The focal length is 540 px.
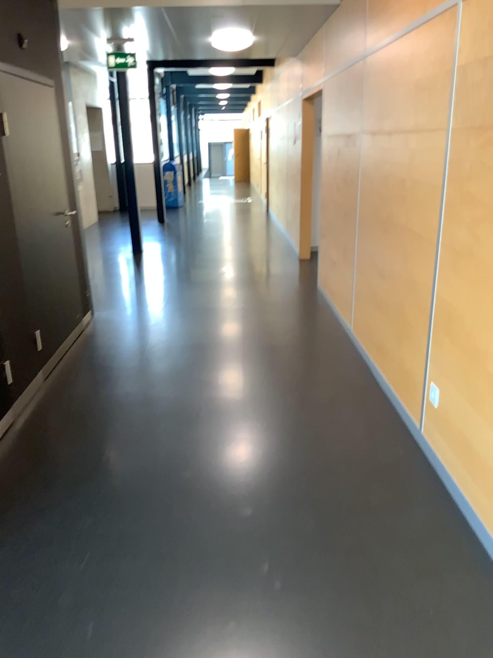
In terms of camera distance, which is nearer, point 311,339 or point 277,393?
point 277,393

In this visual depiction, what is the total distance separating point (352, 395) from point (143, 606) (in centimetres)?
197

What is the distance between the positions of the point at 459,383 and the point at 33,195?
278 cm

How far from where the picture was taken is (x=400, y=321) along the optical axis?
3.09 metres

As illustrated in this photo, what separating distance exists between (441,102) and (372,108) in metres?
1.26

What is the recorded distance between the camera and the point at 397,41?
2.97 m

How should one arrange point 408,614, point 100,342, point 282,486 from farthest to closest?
point 100,342 → point 282,486 → point 408,614

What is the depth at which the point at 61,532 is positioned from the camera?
2.30 meters

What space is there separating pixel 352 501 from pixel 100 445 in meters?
1.38

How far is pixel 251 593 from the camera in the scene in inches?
77.1

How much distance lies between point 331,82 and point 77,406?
3570 millimetres

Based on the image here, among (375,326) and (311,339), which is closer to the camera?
(375,326)

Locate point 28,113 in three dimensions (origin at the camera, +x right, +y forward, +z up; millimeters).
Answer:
(-1359, 3402, 1305)

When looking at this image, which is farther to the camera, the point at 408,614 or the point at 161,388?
the point at 161,388

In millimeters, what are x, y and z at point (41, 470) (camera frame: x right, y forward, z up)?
(-1031, 2742, -749)

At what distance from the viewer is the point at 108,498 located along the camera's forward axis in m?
2.50

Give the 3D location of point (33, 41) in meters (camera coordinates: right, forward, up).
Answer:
(-1.47, 3.76, 1.94)

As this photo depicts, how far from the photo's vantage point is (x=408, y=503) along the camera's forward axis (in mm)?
2432

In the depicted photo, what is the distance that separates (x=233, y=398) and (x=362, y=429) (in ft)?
2.79

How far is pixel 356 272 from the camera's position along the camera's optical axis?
4.10 m

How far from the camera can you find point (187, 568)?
2.08 metres

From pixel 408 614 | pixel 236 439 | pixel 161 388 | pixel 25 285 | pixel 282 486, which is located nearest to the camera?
pixel 408 614

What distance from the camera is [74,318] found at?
449 centimetres
